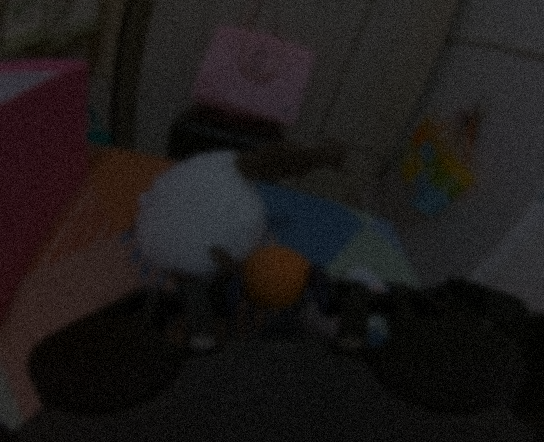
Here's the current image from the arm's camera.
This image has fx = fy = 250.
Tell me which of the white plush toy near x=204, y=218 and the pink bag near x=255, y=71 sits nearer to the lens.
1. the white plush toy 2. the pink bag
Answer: 1.
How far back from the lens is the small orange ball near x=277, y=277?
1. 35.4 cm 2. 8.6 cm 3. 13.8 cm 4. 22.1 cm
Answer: 3.
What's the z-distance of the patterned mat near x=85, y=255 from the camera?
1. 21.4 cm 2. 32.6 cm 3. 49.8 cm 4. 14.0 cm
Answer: 4.
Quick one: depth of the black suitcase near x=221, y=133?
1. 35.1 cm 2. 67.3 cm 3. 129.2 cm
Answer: 2.
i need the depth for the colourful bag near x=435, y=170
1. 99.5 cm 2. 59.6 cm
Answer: 2.
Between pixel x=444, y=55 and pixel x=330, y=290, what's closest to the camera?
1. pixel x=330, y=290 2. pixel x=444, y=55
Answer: 1.
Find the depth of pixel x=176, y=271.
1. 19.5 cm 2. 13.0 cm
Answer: 2.
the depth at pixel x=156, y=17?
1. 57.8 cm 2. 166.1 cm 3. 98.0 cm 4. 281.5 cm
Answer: 1.
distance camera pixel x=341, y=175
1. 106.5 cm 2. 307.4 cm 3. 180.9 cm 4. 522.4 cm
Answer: 1.
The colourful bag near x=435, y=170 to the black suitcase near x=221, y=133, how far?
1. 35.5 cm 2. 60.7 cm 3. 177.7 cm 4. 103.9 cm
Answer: 2.
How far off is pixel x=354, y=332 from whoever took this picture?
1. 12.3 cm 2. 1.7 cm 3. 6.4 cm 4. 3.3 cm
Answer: 3.
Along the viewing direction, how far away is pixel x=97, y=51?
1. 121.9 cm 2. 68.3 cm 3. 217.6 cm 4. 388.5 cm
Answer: 2.
